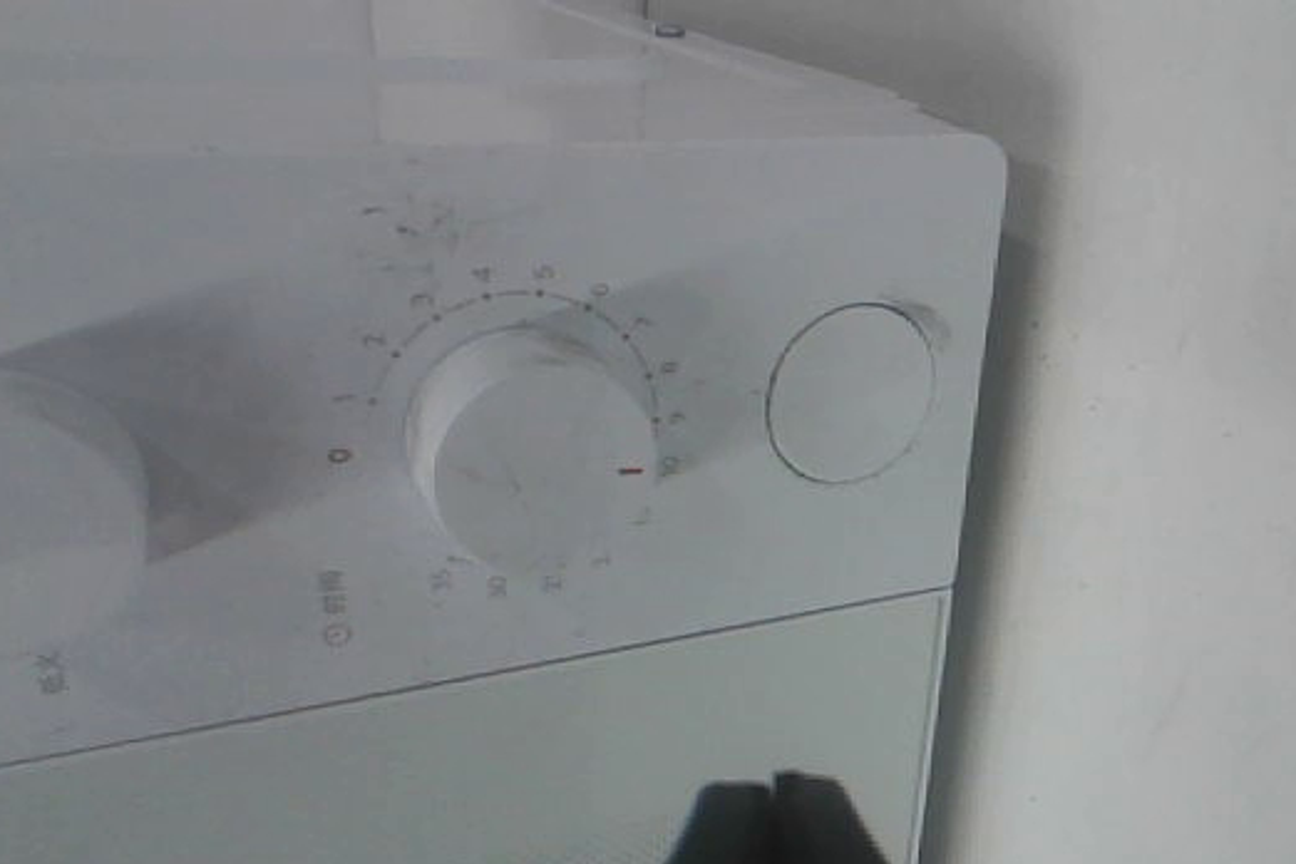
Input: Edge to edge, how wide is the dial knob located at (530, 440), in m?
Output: 0.035 m
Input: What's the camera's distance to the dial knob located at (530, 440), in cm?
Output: 19.0 cm
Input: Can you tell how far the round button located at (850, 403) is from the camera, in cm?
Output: 23.0 cm
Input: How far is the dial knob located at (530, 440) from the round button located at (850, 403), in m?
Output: 0.066 m
